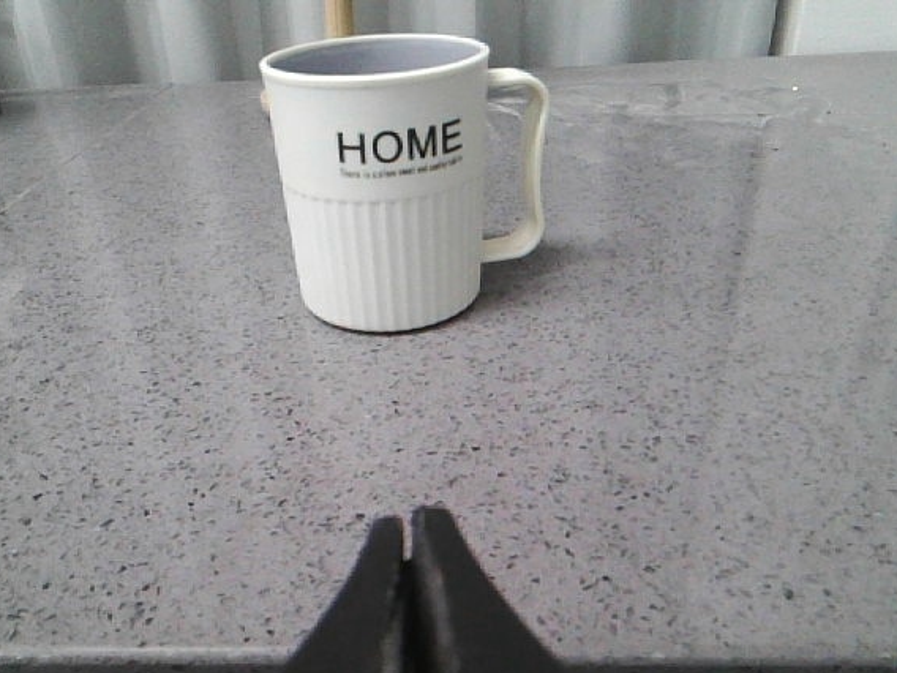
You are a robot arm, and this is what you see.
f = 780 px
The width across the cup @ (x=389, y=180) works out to 108 millimeters.
